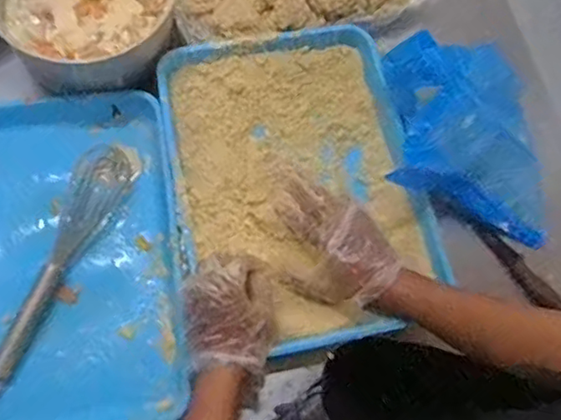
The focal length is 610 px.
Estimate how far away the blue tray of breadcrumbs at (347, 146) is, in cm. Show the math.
Edges: (260, 40), (333, 346)
True span ~ 39.9 cm
Apparent span = sqrt((333 - 260)**2 + (346 - 40)**2) = 315 px
Depth = focal length * true span / apparent span = 610 * 39.9 / 315 = 77.3 cm
